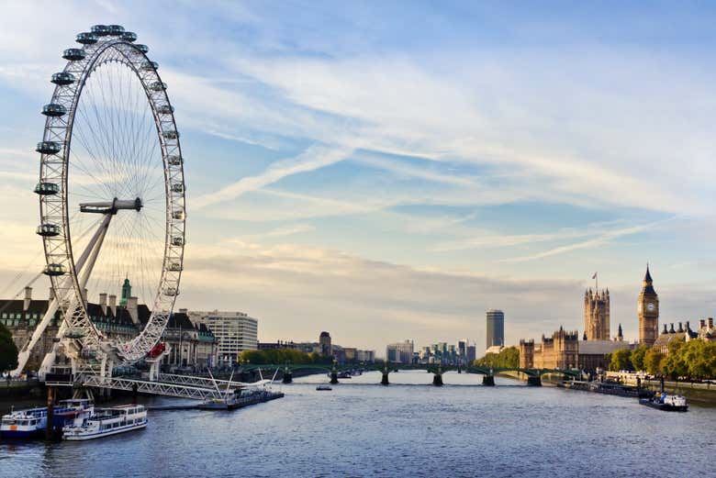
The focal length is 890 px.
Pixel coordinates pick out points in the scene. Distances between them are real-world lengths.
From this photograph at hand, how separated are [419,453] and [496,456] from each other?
6.32 meters

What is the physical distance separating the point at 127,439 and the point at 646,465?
43.2 m

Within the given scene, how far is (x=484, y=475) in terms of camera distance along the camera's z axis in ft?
209

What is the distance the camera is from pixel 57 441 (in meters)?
72.9

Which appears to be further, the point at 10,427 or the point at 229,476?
the point at 10,427

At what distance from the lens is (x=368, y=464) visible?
6750 centimetres

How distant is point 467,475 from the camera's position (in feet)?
208

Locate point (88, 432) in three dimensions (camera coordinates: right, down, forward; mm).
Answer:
(-22887, 16454, 75562)

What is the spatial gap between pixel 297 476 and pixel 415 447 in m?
19.9

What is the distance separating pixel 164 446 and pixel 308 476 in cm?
1788

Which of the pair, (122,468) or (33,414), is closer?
(122,468)

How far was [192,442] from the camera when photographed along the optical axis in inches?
3041

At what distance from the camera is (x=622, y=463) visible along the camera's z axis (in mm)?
70688

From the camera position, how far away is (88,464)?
6250 cm

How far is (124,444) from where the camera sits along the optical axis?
73.9 m

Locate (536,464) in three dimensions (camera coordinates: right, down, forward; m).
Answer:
(13.93, 17.61, 69.38)

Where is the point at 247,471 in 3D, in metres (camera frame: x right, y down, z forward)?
(-7.88, 16.56, 63.41)

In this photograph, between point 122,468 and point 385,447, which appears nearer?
point 122,468

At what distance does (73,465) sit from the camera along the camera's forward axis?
61875mm

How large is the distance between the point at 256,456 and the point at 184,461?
6367 millimetres

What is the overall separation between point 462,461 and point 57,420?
3459 cm
